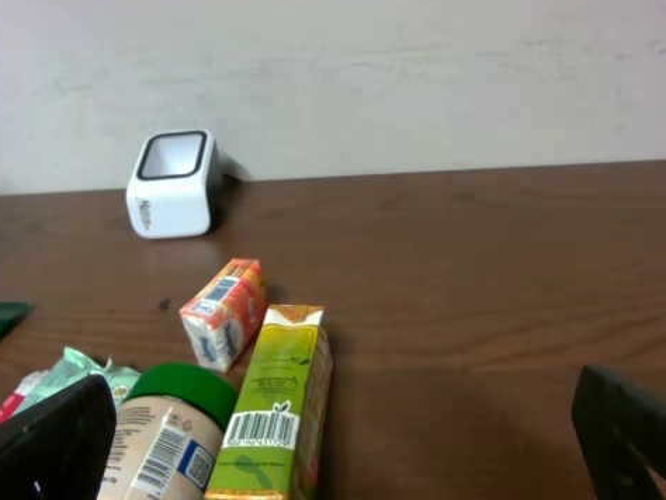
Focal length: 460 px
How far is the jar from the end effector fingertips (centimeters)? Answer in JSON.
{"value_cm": 15.7}
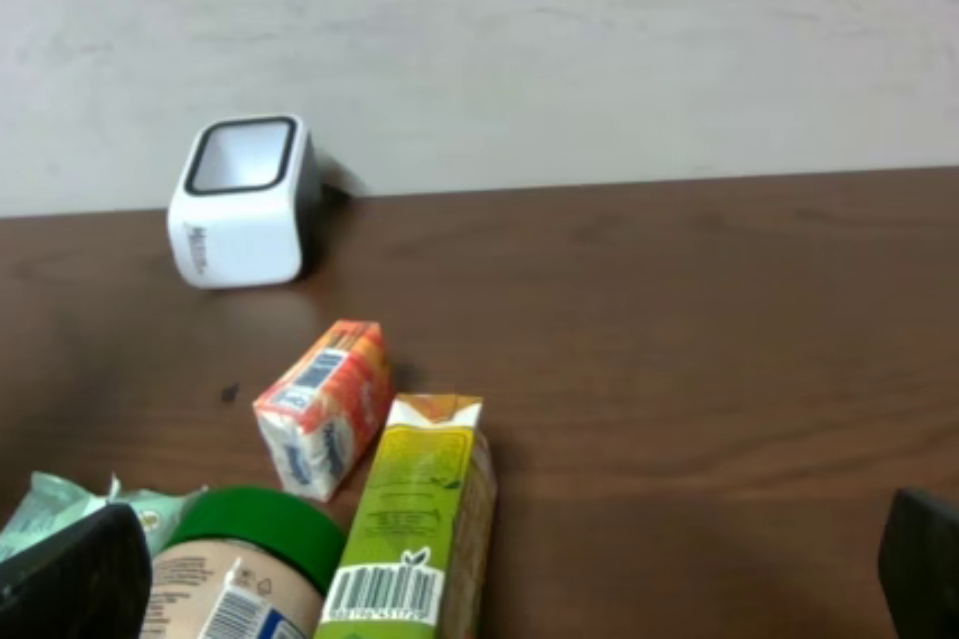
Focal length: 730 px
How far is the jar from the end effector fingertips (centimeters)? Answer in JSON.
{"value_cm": 15.8}
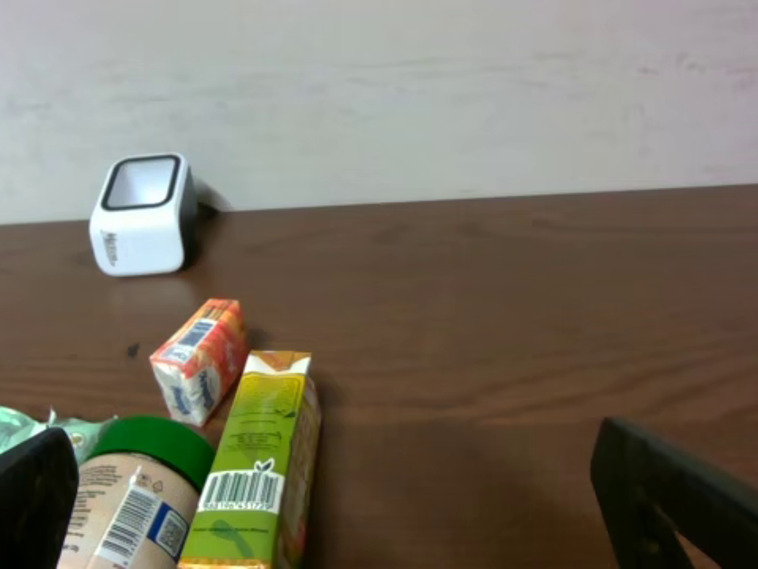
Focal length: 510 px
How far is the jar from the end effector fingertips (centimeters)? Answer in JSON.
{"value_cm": 15.8}
